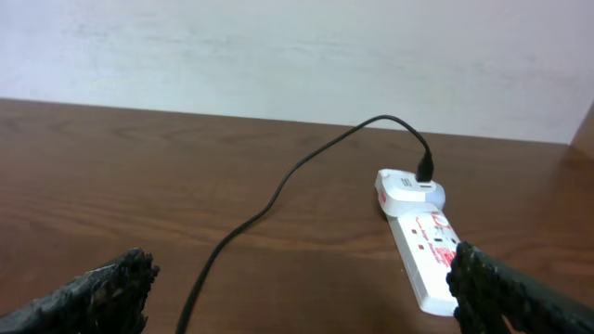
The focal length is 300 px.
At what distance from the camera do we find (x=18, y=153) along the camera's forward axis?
1.544 feet

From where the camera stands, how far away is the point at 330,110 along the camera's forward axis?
0.615 meters

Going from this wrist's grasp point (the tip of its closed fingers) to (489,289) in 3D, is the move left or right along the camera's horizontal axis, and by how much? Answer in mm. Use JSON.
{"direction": "right", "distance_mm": 51}

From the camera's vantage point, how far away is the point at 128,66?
580 millimetres

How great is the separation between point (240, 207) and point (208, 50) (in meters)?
0.335

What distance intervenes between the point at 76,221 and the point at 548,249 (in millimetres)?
550

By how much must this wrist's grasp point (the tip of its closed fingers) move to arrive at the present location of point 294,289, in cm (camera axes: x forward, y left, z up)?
(19.0, -0.1, -8.3)

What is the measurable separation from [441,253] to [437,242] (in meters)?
0.016

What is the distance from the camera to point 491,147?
1.862 feet

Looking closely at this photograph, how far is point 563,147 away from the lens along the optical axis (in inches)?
23.03

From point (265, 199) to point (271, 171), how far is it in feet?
0.230

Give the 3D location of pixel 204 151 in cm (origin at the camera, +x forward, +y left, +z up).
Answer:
(50.1, 14.9, 2.3)

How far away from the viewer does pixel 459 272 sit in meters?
0.090

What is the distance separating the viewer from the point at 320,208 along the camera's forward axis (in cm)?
39.0

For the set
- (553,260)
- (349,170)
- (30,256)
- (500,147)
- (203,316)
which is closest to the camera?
(203,316)

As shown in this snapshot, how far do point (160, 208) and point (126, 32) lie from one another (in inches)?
14.64

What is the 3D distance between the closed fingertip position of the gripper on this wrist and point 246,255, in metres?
0.236

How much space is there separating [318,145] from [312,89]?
0.126 meters

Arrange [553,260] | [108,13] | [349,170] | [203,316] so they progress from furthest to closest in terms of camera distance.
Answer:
[108,13]
[349,170]
[553,260]
[203,316]

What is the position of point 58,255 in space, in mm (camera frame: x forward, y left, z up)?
(305, 241, -92)

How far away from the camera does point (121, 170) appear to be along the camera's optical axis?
44.3 centimetres

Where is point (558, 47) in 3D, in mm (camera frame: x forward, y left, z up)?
(544, -482, 215)

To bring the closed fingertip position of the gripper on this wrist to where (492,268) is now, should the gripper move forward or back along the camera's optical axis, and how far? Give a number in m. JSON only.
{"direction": "back", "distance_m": 0.019}

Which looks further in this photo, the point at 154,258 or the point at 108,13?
the point at 108,13

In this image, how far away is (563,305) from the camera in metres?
0.060

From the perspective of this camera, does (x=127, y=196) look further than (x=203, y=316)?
Yes

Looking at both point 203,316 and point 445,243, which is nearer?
point 203,316
